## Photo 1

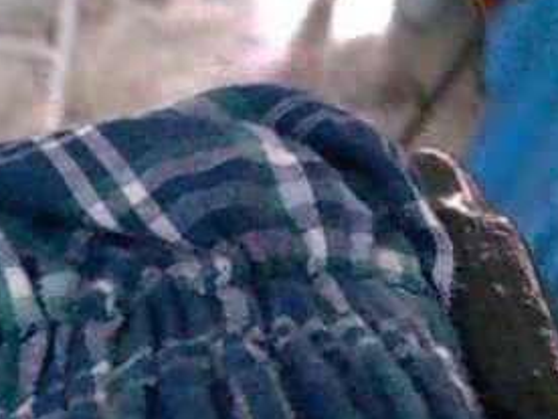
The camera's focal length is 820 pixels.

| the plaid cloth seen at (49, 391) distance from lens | 73 millimetres. |
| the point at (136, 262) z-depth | 78 millimetres. |
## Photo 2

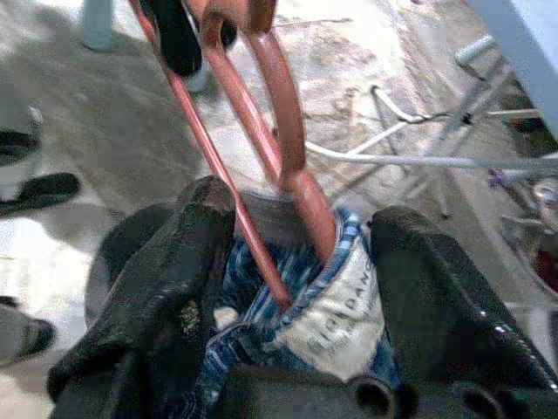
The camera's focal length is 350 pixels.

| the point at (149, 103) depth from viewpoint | 931 millimetres. |
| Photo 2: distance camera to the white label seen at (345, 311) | 102 millimetres. |
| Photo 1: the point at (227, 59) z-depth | 1399 millimetres. |
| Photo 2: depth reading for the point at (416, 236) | 76 millimetres. |
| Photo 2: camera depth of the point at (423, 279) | 69 millimetres. |
